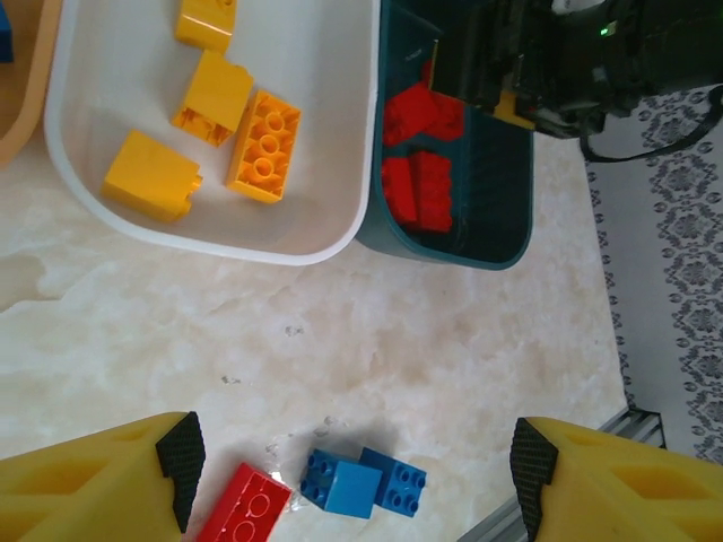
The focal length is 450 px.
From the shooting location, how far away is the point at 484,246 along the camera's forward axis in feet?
1.26

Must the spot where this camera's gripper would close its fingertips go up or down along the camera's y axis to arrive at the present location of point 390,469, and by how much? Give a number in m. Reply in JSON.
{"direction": "down", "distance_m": 0.098}

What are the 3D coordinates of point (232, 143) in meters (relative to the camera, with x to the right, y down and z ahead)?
(-0.080, -0.085, 0.289)

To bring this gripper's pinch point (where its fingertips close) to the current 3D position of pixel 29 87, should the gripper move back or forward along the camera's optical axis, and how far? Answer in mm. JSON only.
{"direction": "forward", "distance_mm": 83}

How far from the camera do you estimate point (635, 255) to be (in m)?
0.60

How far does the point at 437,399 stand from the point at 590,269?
29.3 cm

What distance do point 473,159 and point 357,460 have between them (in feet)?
0.91

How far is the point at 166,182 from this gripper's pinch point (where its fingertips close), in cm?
19.1

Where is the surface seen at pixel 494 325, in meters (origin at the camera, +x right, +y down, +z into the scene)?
(0.135, 0.049, 0.428)

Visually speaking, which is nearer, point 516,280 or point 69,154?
point 69,154

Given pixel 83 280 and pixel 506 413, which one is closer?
pixel 83 280

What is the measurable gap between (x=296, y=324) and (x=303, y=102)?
0.16 metres

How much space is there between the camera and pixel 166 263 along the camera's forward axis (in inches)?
10.37

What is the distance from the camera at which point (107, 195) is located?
23.7cm

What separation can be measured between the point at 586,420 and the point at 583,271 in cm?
17.4

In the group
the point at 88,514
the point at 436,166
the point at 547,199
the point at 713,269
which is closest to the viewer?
the point at 88,514

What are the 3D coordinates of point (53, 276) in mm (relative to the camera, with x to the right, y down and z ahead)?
(-158, 1, 231)

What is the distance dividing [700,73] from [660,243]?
429 millimetres

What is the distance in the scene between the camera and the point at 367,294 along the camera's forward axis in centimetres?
34.6

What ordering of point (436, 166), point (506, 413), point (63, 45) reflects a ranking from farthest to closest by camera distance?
point (506, 413)
point (436, 166)
point (63, 45)

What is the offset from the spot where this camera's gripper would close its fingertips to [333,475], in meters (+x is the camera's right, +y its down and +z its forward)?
(-0.014, 0.094, 0.187)

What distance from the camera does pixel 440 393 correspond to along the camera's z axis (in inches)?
14.98

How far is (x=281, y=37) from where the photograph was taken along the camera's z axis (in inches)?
12.42

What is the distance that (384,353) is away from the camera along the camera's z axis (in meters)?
0.35

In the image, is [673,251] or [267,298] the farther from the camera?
[673,251]

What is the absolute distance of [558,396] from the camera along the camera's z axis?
0.48 meters
